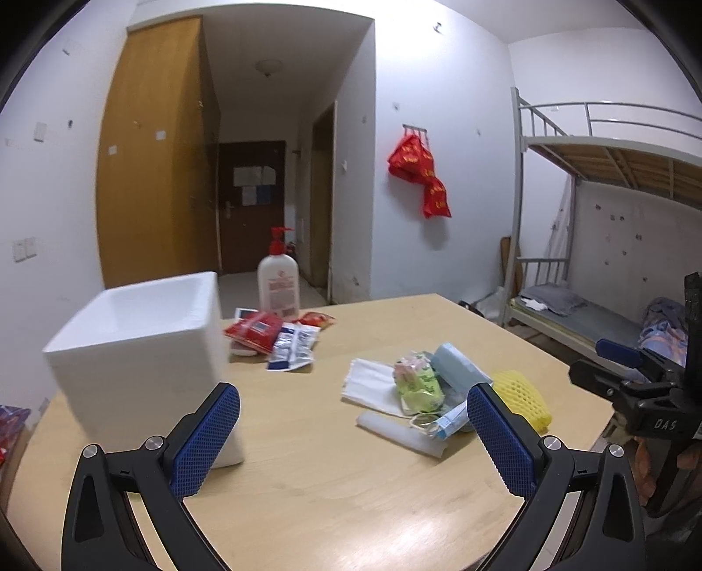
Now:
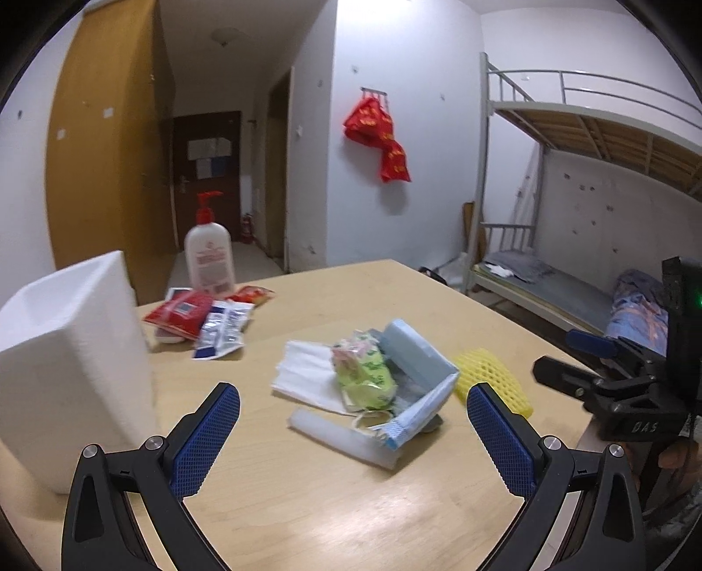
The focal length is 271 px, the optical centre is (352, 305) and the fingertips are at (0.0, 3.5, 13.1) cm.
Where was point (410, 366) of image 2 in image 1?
[455, 380]
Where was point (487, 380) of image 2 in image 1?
[516, 393]
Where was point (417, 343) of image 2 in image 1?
[461, 361]
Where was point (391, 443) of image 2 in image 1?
[440, 434]
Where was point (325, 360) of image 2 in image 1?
[386, 375]
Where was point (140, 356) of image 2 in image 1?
[223, 364]
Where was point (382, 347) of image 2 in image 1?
[433, 365]
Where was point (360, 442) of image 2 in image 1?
[415, 437]
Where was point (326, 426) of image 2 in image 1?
[387, 424]
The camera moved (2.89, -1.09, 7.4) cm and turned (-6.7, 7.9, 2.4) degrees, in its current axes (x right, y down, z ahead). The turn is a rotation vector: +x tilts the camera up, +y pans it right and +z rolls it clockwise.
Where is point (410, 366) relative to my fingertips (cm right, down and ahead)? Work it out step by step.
Same point in image 1: (455, 380)
Lens distortion: too large to triangulate
Depth ≈ 26.5 cm
Right of the camera ≈ 5.9 cm
Down from the camera ≈ 6.2 cm
From the fingertips = (right, down, depth) - fingertips = (5.9, 6.2, 26.5) - (0.0, 3.5, 13.1) = (5.9, 2.7, 13.4) cm
Between the fingers? no
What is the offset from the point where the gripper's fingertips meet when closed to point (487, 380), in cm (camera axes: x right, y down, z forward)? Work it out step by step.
Same point in image 1: (516, 393)
Lens distortion: too large to triangulate
Depth ≈ 26.3 cm
Right of the camera ≈ 14.8 cm
Down from the camera ≈ 8.2 cm
From the fingertips = (right, down, depth) - fingertips = (14.8, 8.2, 26.3) - (0.0, 3.5, 13.1) = (14.8, 4.7, 13.2) cm
Between the fingers? no
